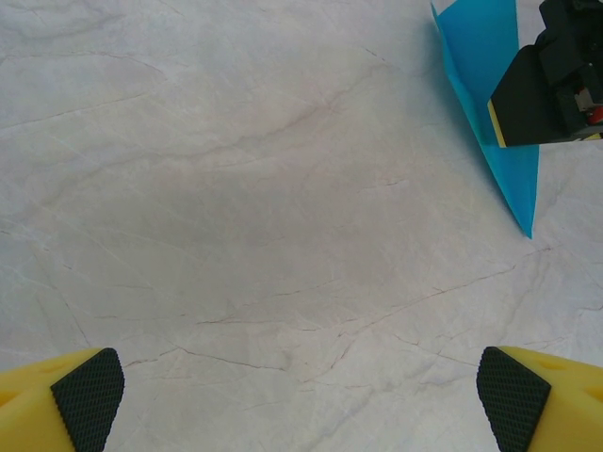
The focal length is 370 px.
How far forward along the gripper's pointing direction does the plane located at (476, 57) sit relative to the gripper's fingertips, in centimeters?
23.4 centimeters

For alignment with the plane located at (476, 57), is a rightward move of the end effector required? (Y/N)
Y

